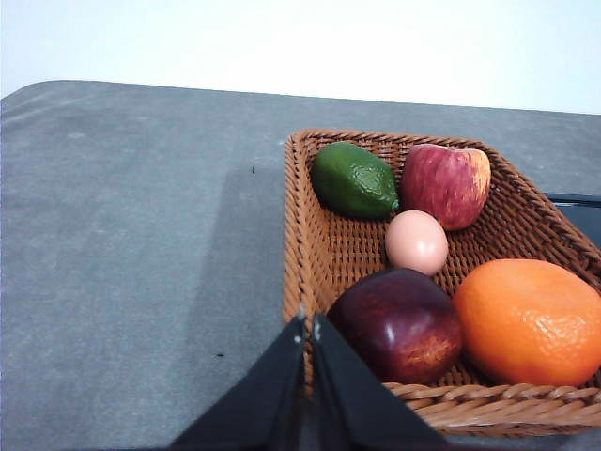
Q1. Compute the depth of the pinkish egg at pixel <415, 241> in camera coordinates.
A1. About 29.2 centimetres from the camera.

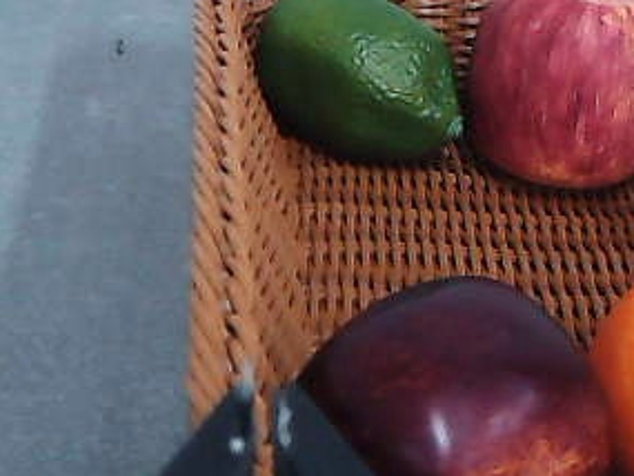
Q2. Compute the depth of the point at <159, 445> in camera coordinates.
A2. About 27.2 centimetres from the camera.

